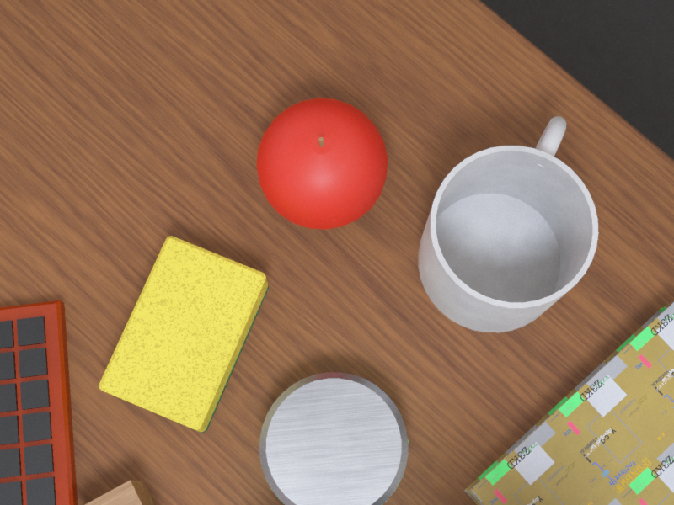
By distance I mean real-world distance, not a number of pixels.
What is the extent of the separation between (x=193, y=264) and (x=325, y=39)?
17.9 cm

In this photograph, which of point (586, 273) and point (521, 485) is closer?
point (521, 485)

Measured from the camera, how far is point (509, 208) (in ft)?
2.163

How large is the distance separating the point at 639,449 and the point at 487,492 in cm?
9.0

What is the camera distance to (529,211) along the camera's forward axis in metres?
0.659

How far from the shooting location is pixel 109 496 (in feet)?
1.925

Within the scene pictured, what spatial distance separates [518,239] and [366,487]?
0.182 metres

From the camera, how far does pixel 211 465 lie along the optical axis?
0.628 metres

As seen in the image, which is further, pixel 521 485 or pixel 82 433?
pixel 82 433

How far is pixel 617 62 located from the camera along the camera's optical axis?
110.5 cm

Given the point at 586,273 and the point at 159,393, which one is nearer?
the point at 159,393

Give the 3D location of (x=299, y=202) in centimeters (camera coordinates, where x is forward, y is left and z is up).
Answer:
(60.4, 2.2, 2.9)

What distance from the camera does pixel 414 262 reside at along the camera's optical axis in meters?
0.656

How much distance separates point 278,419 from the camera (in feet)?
1.967

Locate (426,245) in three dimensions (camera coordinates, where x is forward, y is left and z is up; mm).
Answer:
(595, -51, 4)

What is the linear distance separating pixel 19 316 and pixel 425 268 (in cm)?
24.6

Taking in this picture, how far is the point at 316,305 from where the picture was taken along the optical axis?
650 mm

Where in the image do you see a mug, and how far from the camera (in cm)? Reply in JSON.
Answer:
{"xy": [507, 236], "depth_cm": 65.5}
